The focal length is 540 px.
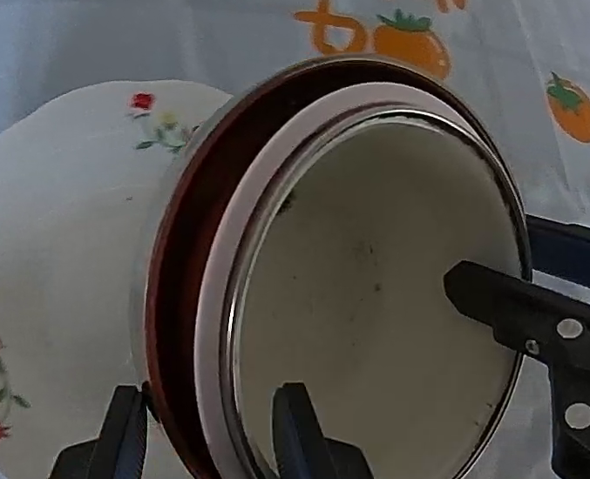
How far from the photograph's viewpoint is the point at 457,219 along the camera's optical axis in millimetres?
159

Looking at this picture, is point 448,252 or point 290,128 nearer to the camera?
point 290,128

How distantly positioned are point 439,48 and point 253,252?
0.277 meters

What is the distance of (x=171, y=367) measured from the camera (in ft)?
0.330

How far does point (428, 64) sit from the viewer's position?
1.043 ft

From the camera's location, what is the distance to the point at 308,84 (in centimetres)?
11.8

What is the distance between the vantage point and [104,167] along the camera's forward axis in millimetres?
210

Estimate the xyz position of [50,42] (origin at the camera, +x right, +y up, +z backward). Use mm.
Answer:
(-122, 104, -242)

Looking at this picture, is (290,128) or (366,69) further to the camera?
(366,69)

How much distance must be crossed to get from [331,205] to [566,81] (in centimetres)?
31.1

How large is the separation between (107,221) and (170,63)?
0.097 metres

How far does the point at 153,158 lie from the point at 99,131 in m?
0.026

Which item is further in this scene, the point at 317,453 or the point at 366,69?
the point at 366,69

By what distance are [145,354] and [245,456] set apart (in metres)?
0.030

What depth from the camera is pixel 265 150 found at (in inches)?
4.12

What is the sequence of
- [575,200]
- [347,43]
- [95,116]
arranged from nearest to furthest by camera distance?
[95,116] → [347,43] → [575,200]

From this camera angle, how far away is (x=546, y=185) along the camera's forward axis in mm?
329

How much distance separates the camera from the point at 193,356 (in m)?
0.096

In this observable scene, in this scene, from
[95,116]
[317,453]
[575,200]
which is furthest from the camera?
[575,200]

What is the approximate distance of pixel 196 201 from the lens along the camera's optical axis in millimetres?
103

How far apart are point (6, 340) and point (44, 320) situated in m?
0.020

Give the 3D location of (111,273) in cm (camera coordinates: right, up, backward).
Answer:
(-7.5, -1.4, -21.1)

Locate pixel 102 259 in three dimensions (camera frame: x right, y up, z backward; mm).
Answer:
(-79, -8, -210)
